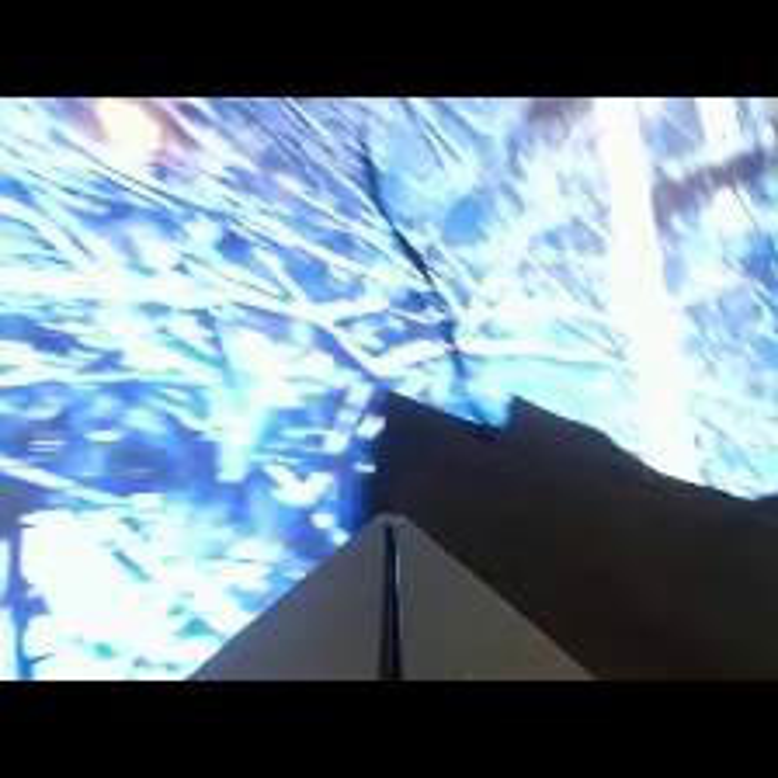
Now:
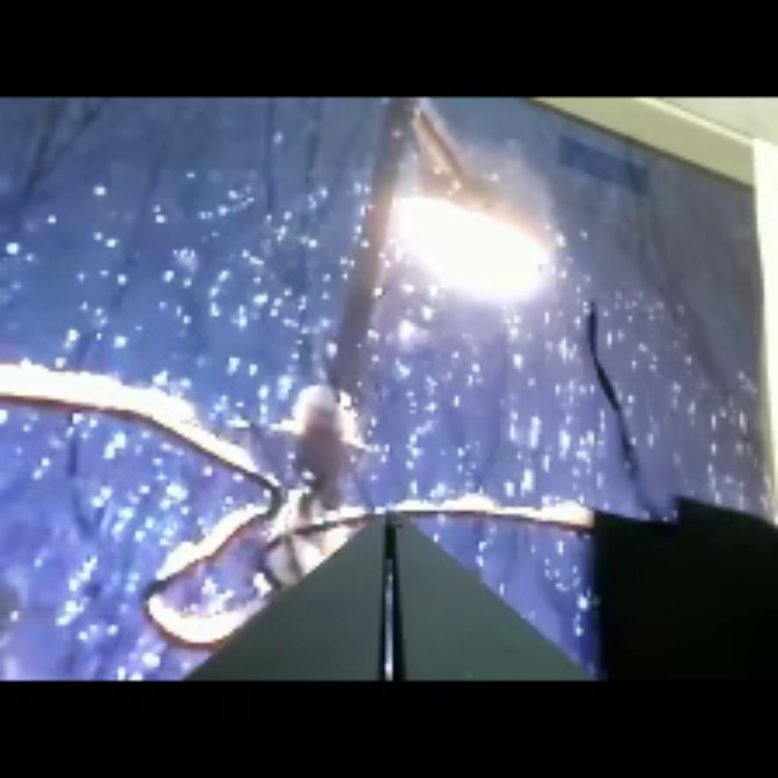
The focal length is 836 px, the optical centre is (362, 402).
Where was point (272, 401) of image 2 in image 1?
out of view
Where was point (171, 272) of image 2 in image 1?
out of view
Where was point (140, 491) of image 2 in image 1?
out of view
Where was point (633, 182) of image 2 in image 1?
out of view
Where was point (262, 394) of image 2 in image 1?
out of view
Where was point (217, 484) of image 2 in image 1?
out of view
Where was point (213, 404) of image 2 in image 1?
out of view
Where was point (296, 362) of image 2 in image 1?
out of view
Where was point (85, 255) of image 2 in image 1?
out of view
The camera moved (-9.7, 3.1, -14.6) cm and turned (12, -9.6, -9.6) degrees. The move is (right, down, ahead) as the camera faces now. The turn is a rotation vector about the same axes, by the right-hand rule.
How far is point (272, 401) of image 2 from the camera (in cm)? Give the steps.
In image 1: out of view, so can't triangulate
Estimated depth ≈ 56.9 cm
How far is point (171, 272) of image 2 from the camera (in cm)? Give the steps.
In image 1: out of view, so can't triangulate
Estimated depth ≈ 58.7 cm
